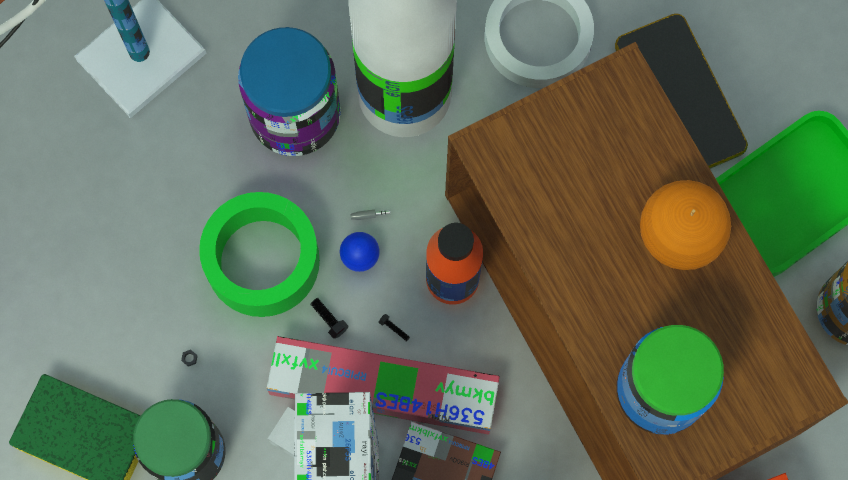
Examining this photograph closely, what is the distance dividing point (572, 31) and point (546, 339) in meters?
0.300

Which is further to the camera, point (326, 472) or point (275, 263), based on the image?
point (275, 263)

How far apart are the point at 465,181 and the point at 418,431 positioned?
0.231 metres

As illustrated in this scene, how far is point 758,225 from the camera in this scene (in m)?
1.604

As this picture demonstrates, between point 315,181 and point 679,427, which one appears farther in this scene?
point 315,181

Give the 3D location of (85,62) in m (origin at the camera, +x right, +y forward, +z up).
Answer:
(-0.316, 1.628, 0.166)

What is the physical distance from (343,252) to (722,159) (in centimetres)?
36.2

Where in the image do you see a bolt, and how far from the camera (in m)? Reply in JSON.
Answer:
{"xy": [393, 327], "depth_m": 1.576}

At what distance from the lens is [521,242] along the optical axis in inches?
55.70

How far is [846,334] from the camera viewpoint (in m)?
1.542

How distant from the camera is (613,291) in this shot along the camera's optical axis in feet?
4.610

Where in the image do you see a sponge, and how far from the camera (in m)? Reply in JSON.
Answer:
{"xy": [77, 432], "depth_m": 1.525}

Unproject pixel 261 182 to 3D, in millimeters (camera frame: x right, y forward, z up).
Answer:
(-151, 1616, 53)

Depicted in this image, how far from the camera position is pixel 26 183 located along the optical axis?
63.58 inches

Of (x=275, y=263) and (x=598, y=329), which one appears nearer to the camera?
(x=598, y=329)

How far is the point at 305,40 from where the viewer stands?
4.981 ft

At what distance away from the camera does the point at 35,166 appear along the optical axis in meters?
1.619

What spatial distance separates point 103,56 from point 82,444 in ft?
1.202

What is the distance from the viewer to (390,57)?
4.665ft
